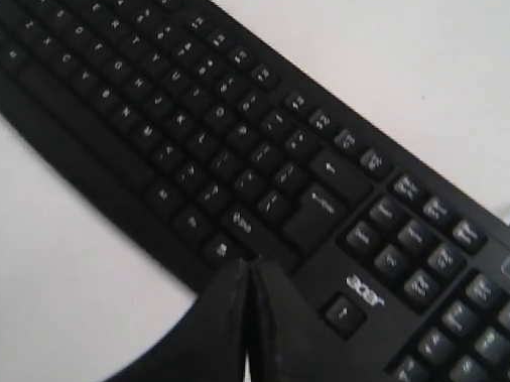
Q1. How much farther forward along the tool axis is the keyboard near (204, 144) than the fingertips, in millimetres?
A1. About 180 mm along the axis.

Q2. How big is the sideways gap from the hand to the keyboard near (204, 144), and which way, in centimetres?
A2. Just about 2.2 cm to the left.

